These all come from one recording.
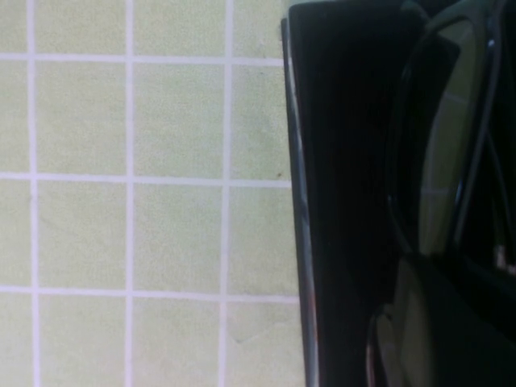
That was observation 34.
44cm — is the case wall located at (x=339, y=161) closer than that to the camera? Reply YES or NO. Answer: YES.
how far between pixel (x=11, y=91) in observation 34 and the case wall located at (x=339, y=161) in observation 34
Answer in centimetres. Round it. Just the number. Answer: 13
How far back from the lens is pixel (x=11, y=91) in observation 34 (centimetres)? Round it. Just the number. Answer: 20
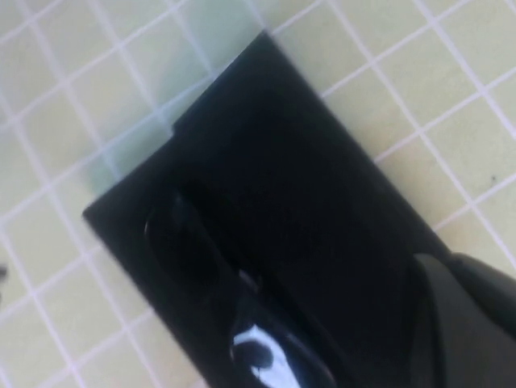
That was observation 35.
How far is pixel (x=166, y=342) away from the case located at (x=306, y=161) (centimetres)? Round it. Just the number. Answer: 14
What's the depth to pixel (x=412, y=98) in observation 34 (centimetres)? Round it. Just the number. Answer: 18
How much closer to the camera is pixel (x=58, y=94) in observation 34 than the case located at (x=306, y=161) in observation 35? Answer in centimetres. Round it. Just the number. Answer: 8
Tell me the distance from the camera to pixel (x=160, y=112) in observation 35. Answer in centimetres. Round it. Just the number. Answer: 32
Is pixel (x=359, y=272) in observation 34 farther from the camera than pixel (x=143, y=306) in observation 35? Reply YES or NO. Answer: NO.
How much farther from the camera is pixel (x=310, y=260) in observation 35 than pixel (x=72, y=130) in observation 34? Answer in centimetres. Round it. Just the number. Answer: 7
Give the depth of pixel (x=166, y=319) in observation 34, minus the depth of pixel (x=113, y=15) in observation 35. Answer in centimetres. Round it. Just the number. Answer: -13
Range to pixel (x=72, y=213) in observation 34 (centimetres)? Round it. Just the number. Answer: 20
